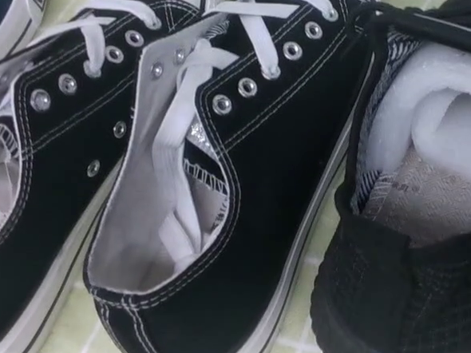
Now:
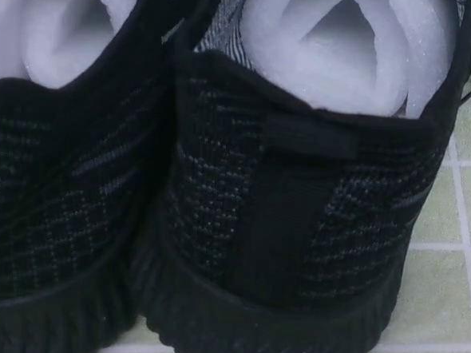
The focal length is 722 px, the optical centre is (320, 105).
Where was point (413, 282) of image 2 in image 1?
out of view
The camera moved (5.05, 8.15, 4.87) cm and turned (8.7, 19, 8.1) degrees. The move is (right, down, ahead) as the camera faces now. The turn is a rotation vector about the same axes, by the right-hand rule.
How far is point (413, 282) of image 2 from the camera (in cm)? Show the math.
Same point in image 1: out of view, so can't triangulate
Depth ~ 25.1 cm
